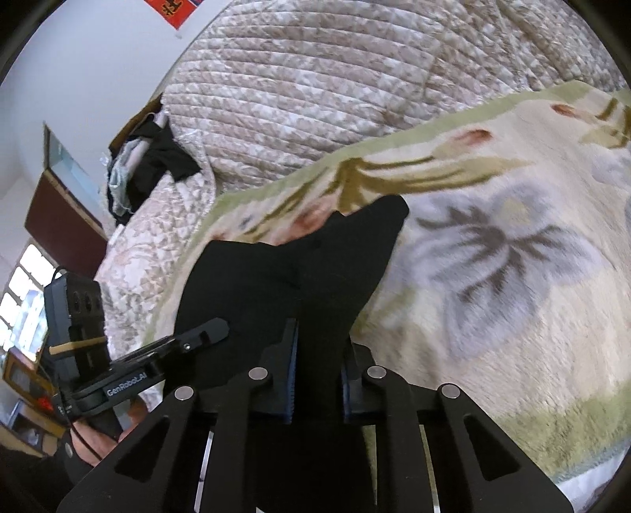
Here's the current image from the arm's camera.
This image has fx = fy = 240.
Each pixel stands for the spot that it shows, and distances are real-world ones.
(1) How far does point column 397, row 322 sit from point column 504, row 319?
Solution: Just about 3.1 in.
(2) Please report the distance between the lens and point column 228, row 313.
Solution: Depth: 7.3 in.
(3) What's the distance between point column 228, row 313 and point column 501, row 234?
Solution: About 9.2 in, straight-line.
(4) Is point column 397, row 322 located more distant from the camera compared to point column 189, row 117? Answer yes or no.
Solution: No.
(5) Between point column 189, row 117 and point column 452, row 355, how far is it?
Solution: Looks like 29.1 in.
(6) So which is further, point column 501, row 234 or point column 504, row 319?
Solution: Looks like point column 501, row 234.
(7) Which one's nearer, point column 194, row 361 or point column 452, row 355?
Solution: The closer one is point column 452, row 355.
